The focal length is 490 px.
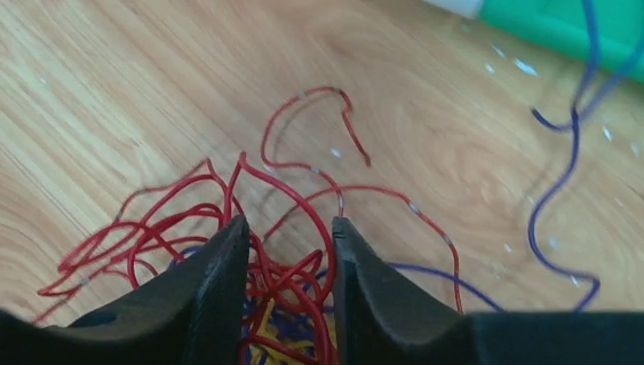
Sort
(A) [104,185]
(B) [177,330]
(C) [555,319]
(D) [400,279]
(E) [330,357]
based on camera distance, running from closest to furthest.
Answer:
(C) [555,319] → (B) [177,330] → (D) [400,279] → (E) [330,357] → (A) [104,185]

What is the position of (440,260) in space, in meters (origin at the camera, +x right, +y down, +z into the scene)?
(0.043, 0.028, 0.178)

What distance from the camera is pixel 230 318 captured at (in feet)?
0.365

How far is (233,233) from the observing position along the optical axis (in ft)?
0.412

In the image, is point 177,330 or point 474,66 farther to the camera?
point 474,66

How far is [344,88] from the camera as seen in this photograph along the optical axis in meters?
0.189

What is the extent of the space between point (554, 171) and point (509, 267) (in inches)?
1.53

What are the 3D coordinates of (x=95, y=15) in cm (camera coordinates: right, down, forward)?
(-9.4, -6.9, 19.9)

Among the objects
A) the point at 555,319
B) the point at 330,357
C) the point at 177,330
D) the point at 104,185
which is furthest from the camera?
the point at 104,185

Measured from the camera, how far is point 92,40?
19.7 cm

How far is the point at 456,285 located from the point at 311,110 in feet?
0.274

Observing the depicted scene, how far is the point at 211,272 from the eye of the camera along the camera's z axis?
9.8 centimetres

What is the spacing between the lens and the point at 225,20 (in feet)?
0.641

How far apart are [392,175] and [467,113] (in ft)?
0.120

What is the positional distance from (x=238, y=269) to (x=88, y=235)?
0.312ft

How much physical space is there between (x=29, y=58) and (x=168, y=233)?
0.096 meters

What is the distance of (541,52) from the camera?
18.7 centimetres

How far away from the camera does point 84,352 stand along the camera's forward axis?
0.140 ft

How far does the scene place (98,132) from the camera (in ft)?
0.629

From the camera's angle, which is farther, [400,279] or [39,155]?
[39,155]

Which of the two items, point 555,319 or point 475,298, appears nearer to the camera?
point 555,319

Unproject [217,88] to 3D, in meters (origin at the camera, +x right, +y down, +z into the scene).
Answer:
(-0.041, -0.037, 0.192)

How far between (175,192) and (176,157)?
14mm
